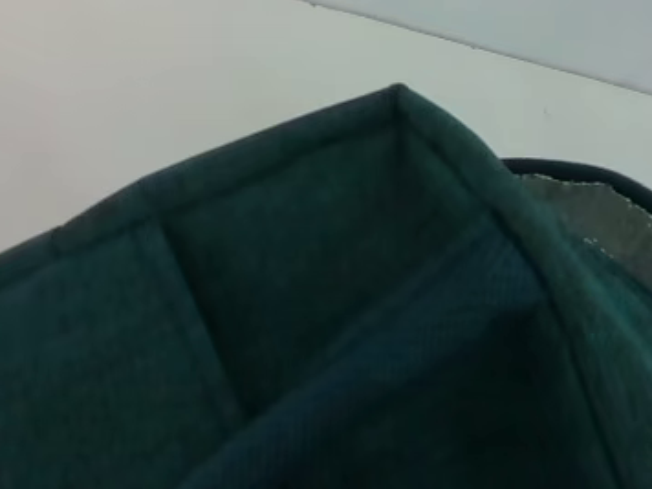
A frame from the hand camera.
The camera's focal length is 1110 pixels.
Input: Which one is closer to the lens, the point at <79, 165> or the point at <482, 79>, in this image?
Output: The nearer one is the point at <79, 165>.
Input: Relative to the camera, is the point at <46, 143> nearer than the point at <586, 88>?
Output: Yes
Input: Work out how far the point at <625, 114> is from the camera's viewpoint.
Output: Depth: 0.768m.
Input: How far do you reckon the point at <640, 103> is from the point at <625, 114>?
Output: Somewhere around 0.033m.
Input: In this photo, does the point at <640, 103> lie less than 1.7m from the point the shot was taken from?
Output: Yes
